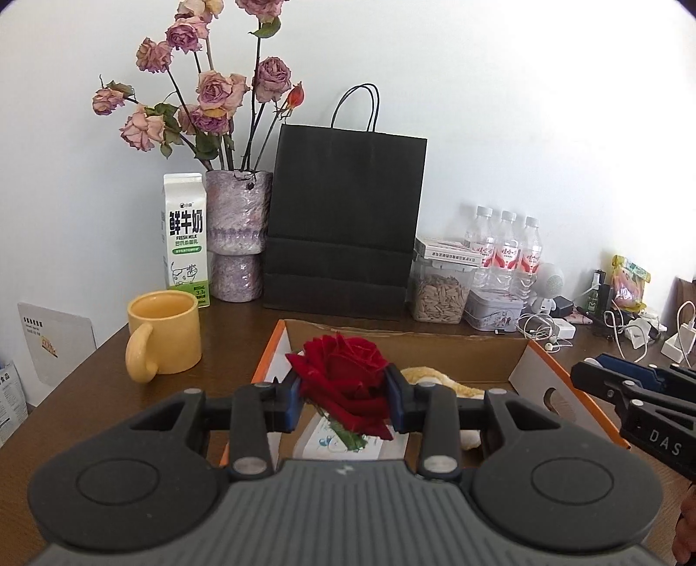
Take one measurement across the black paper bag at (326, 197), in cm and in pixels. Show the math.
Real size: about 24.8 cm
Edge pixels: (272, 190), (418, 209)
Size in pixels = sqrt((418 - 272)^2 + (209 - 190)^2) = 147 px
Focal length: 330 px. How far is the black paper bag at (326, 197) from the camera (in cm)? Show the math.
Distance from the camera = focal length * real size / size in pixels = 330 * 24.8 / 147 = 55.7 cm
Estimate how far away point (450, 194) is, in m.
0.63
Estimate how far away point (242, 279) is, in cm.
57.4
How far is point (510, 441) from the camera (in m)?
0.06
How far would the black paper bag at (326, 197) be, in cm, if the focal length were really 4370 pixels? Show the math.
Distance from the camera = focal length * real size / size in pixels = 4370 * 24.8 / 147 = 737.3 cm
